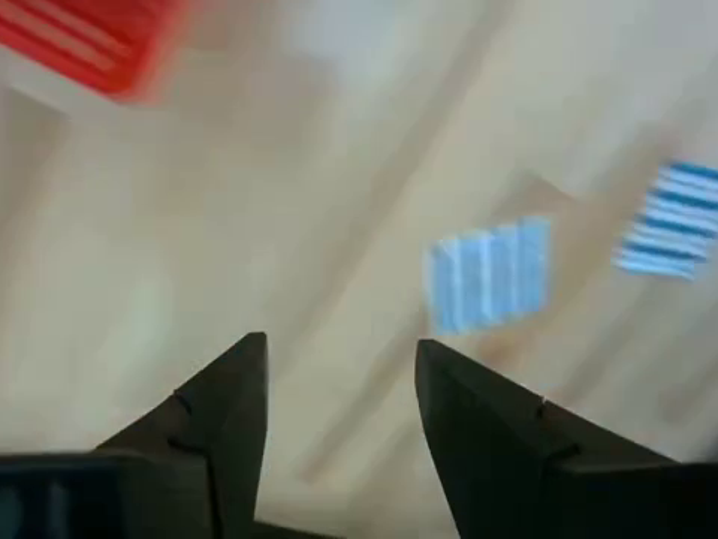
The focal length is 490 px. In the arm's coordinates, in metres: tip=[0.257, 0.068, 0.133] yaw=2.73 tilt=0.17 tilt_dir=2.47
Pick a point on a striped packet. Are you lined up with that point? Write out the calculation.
Striped packet: pixel (696, 196)
Spot straight below the gripper: (281, 209)
Gap right in the picture ~ 0.232 m
Gap up in the picture ~ -0.004 m
Picture right, in the arm's axes = (cos(yaw), sin(yaw)) = (cos(2.73), sin(2.73)) = (-0.916, 0.400)
Picture up, in the arm's axes = (-sin(yaw), cos(yaw)) = (-0.400, -0.916)
Move = gap right * picture right + gap up * picture up = 0.232 * (-0.916, 0.400) + (-0.004) * (-0.400, -0.916) = (-0.211, 0.096) m
Goal = tip + move = (0.257, 0.068) + (-0.211, 0.096) = (0.046, 0.164) m
Length of the move = sqrt((-0.211)**2 + 0.096**2) = 0.232 m
Lined up (within 0.02 m)? 0.232 >= 0.02, so no
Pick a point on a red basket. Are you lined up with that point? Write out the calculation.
Red basket: pixel (97, 39)
Spot straight below the gripper: (281, 209)
Gap right in the picture ~ -0.067 m
Gap up in the picture ~ 0.072 m
Picture right, in the arm's axes = (cos(yaw), sin(yaw)) = (cos(2.73), sin(2.73)) = (-0.916, 0.400)
Picture up, in the arm's axes = (-sin(yaw), cos(yaw)) = (-0.400, -0.916)
Move = gap right * picture right + gap up * picture up = -0.067 * (-0.916, 0.400) + 0.072 * (-0.400, -0.916) = (0.033, -0.093) m
Goal = tip + move = (0.257, 0.068) + (0.033, -0.093) = (0.290, -0.025) m
Length of the move = sqrt(0.033**2 + (-0.093)**2) = 0.099 m
Lined up (within 0.02 m)? 0.099 >= 0.02, so no
